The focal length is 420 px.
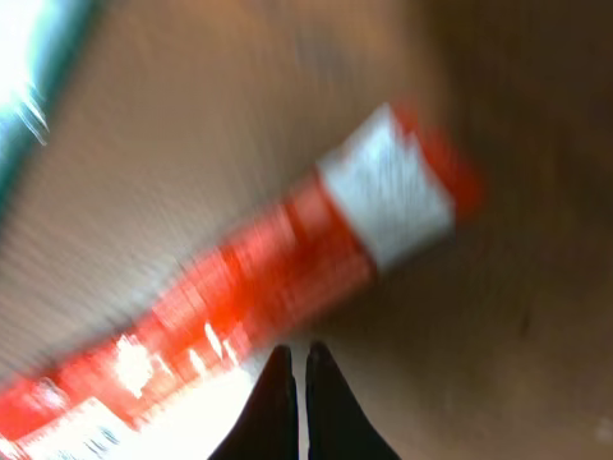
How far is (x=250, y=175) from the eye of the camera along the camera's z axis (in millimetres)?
119

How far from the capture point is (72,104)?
0.388ft

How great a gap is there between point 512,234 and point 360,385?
0.061 m

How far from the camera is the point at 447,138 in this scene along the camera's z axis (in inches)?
4.61

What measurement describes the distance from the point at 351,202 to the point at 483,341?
2.21 inches

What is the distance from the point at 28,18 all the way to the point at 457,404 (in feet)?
0.524

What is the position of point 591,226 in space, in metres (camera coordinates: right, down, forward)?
(0.080, -0.001, 0.118)

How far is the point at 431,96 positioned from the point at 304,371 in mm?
86

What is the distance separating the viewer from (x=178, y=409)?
121 mm

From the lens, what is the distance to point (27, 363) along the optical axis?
0.401 feet

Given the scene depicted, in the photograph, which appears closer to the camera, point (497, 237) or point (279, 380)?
point (279, 380)

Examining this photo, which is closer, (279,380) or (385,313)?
(279,380)

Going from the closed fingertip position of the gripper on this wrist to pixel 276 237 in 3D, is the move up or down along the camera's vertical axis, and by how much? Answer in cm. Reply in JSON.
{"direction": "up", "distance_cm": 3.3}

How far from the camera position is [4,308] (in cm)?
12.1

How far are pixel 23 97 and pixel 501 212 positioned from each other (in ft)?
0.450

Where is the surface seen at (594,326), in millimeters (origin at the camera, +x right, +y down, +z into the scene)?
(81, 27, 119)

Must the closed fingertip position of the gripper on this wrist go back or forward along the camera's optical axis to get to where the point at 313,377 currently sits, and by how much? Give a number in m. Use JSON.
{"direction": "back", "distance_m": 0.019}

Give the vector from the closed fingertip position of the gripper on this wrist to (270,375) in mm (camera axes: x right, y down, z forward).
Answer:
(-3, -8, -18)

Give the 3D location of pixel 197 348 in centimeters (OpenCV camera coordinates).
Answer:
(-2.9, 3.1, 10.9)

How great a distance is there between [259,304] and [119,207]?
0.168ft

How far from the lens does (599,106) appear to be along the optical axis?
0.116 meters

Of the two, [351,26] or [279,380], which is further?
[351,26]

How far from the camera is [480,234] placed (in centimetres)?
11.8

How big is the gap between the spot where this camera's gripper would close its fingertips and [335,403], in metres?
0.030

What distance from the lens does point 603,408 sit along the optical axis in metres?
0.120
